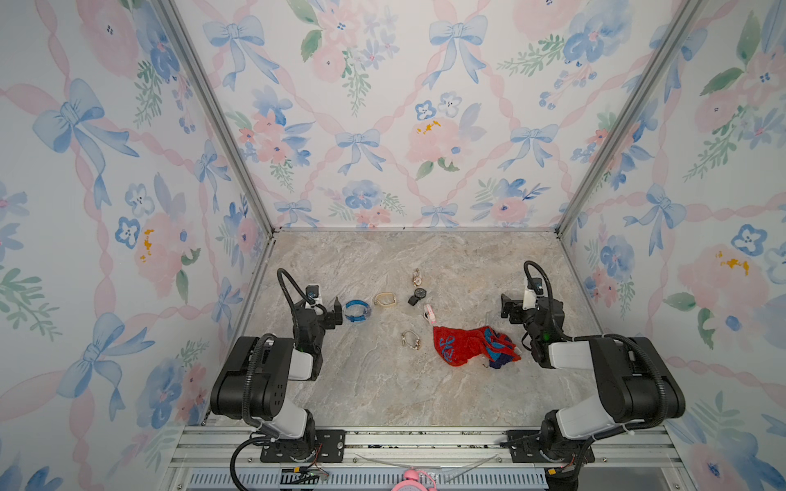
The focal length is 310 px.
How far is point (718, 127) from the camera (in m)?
0.657
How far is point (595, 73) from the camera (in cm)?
83.1
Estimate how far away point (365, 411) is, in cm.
81.2
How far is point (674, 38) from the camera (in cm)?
73.6
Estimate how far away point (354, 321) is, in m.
0.974
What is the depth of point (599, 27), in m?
0.756
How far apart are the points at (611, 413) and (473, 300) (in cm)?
56.7
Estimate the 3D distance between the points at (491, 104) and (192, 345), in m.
1.064
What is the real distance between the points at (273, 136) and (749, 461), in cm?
139.1
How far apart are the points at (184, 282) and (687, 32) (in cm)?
136.2
